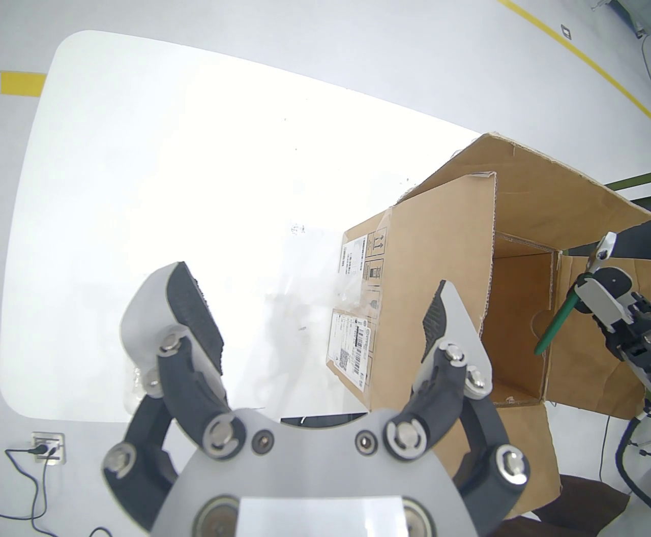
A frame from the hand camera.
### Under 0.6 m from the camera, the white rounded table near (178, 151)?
yes

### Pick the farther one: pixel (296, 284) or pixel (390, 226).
Pixel (296, 284) sits farther back.

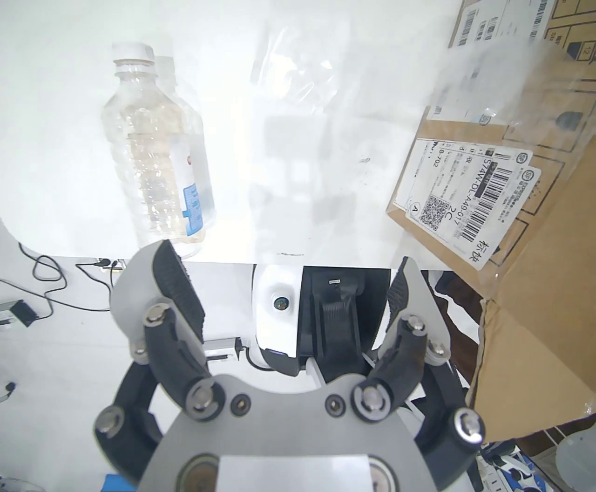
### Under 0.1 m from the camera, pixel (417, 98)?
no

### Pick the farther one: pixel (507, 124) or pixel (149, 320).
Pixel (507, 124) sits farther back.

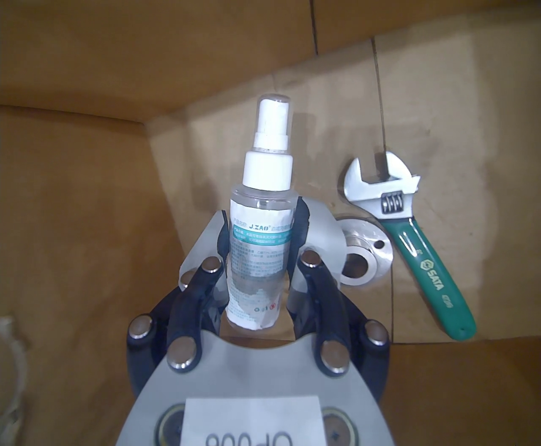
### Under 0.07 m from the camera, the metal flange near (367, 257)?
no

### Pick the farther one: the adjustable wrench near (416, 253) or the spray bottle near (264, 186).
The adjustable wrench sits farther back.

